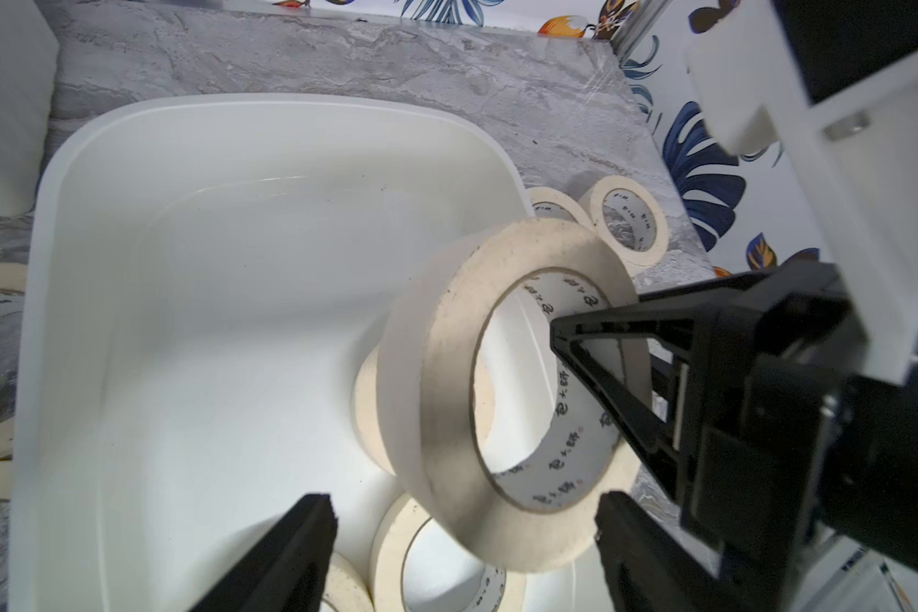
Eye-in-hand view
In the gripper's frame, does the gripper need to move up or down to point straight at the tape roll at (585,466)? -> down
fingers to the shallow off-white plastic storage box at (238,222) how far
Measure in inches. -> approximately 12.8 inches
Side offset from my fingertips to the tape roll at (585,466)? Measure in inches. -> right by 2.1 inches
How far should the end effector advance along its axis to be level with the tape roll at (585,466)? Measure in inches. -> approximately 2.1 inches
